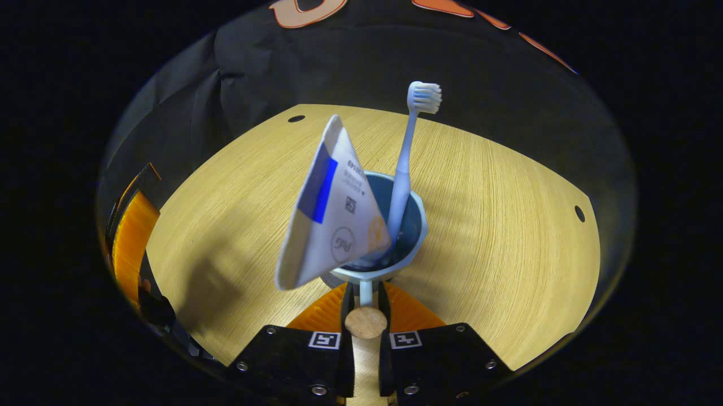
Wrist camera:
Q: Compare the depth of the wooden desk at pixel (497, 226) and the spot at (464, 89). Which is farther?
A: spot at (464, 89)
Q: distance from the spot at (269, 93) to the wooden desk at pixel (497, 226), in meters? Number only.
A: 0.77
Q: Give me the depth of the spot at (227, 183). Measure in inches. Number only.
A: 13
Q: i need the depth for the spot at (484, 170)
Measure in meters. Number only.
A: 0.29
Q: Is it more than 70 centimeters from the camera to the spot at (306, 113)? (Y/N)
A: N.
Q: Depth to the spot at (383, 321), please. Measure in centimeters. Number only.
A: 8
